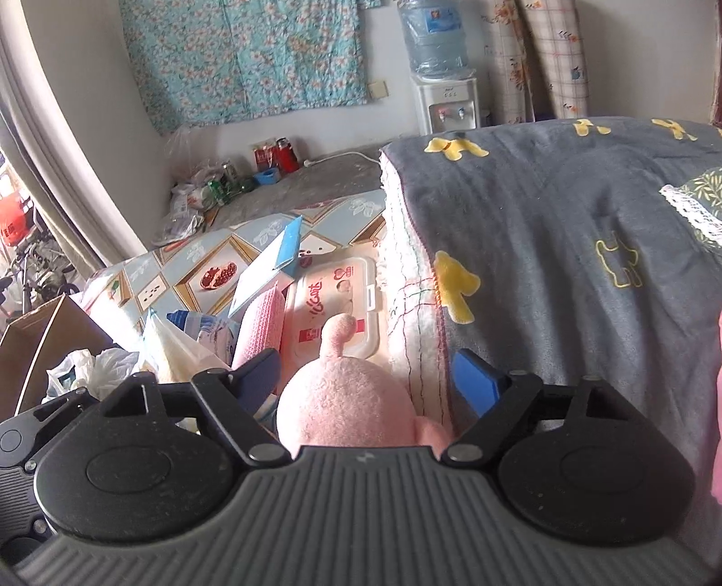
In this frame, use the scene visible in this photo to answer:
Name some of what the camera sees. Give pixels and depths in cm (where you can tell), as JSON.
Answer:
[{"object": "turquoise flowered fabric", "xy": [243, 54], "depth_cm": 137.5}, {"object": "water dispenser", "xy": [445, 90]}, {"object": "folded grey blanket", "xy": [563, 235], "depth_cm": 27.6}, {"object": "pink waffle-textured roll", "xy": [261, 325], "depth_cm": 28.0}]

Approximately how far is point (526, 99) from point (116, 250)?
2.28 m

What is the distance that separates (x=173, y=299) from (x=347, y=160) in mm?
1373

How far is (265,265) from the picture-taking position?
357 millimetres

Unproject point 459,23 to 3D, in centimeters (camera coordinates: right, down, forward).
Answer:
(38.8, -104.8, 106.9)

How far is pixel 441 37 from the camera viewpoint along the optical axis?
3.549 ft

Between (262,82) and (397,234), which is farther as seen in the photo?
(262,82)

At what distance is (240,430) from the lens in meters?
0.06

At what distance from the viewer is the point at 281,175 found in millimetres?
1782

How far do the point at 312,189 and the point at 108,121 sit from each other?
1224mm

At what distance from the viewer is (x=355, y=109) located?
1567 millimetres

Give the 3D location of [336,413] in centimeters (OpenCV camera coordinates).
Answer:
(-1.5, 6.9, 16.1)

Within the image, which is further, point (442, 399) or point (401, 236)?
point (401, 236)

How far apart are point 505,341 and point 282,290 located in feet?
0.70

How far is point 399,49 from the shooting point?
1295mm

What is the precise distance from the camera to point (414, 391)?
20.1 centimetres

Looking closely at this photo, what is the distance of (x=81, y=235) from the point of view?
4.506ft

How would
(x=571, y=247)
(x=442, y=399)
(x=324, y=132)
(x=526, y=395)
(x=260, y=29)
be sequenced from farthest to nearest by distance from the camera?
(x=324, y=132), (x=260, y=29), (x=571, y=247), (x=442, y=399), (x=526, y=395)
